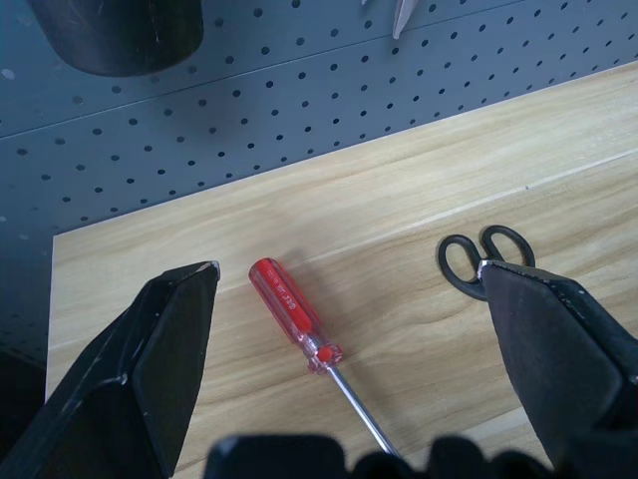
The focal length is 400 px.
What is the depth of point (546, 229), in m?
0.28
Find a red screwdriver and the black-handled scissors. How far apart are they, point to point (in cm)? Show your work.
Red screwdriver: pixel (280, 293), depth ≈ 26.4 cm
Black-handled scissors: pixel (473, 288), depth ≈ 25.5 cm
Gap across the image ≈ 12.6 cm
Depth gap = 26.4 - 25.5 = 0.9 cm
Total distance = sqrt(gap across the image^2 + depth gap^2) = sqrt(12.6^2 + 0.9^2) = 12.6 cm
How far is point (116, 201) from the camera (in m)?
0.32
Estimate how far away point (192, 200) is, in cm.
33.2
